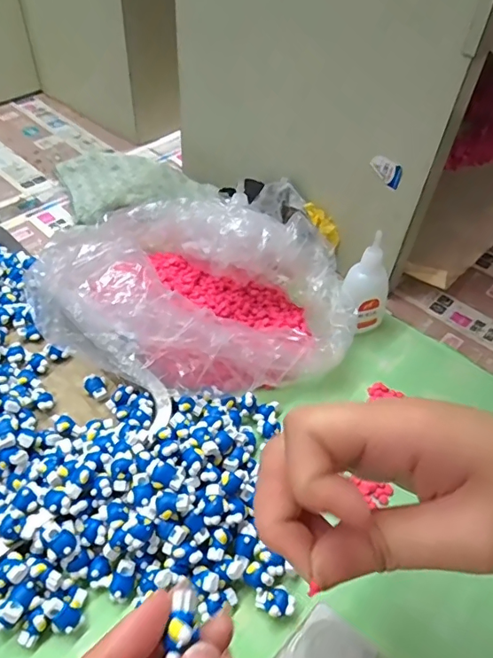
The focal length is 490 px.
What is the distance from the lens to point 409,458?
16.4cm

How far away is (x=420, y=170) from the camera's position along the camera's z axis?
1.364 ft

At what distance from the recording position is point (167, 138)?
2.021 feet

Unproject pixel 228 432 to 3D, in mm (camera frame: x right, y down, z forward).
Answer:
(-12, 69, 327)

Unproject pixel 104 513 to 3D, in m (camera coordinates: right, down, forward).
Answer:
(-0.082, 0.107, 0.285)

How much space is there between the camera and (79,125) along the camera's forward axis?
673 mm

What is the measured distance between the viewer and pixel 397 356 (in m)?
0.41

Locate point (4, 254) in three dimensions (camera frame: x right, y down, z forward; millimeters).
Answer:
(-218, -67, 444)

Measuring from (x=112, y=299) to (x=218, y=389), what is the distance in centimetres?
10.3

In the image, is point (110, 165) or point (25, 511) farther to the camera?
point (110, 165)

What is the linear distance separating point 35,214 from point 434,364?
429mm

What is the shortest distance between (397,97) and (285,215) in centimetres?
13.5

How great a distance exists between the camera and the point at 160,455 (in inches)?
11.94

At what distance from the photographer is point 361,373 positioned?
15.51 inches

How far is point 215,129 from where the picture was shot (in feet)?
1.78

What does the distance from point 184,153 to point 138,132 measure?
3.57 inches

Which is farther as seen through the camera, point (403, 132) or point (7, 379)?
point (403, 132)

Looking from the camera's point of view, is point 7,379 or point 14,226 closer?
point 7,379

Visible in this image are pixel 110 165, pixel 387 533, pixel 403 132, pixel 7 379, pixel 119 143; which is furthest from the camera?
pixel 119 143

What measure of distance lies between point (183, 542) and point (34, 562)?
0.270 feet

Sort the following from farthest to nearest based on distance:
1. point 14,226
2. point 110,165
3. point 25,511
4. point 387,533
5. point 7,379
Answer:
point 110,165, point 14,226, point 7,379, point 25,511, point 387,533

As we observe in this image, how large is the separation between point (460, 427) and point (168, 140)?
54.9 centimetres

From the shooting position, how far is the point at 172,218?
17.74 inches
